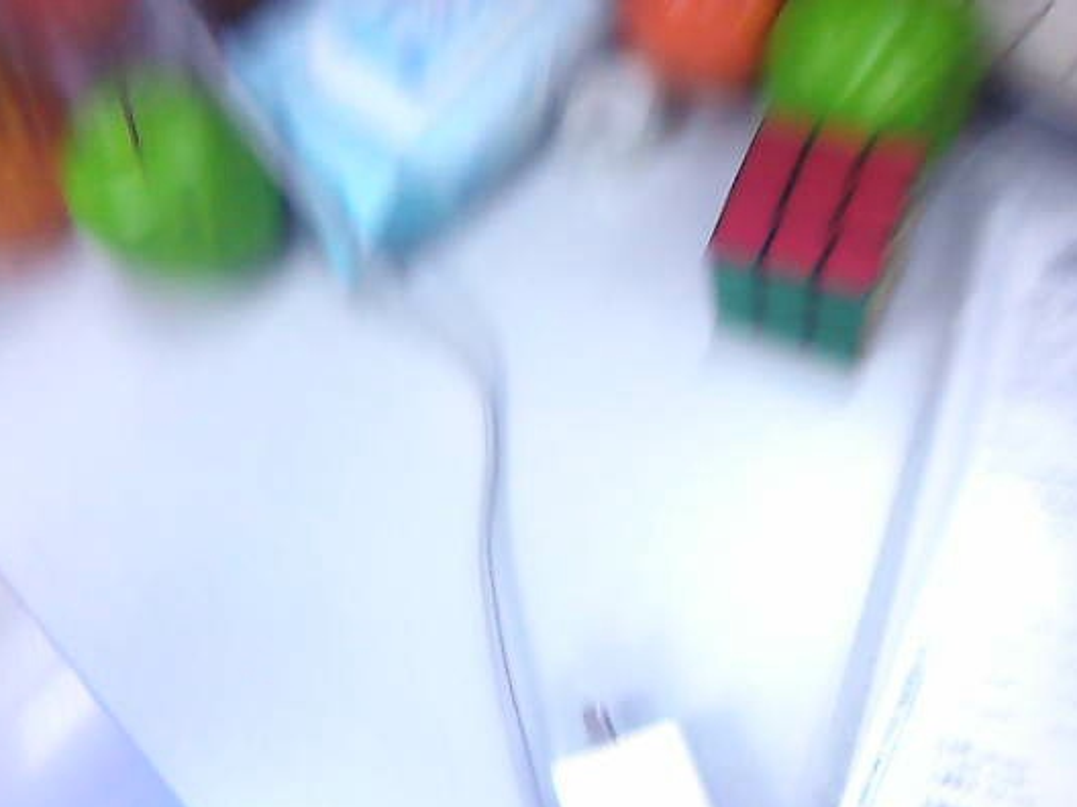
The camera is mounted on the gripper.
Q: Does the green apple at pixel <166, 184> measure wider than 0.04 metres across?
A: yes
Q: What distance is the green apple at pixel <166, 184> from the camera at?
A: 35.1 centimetres
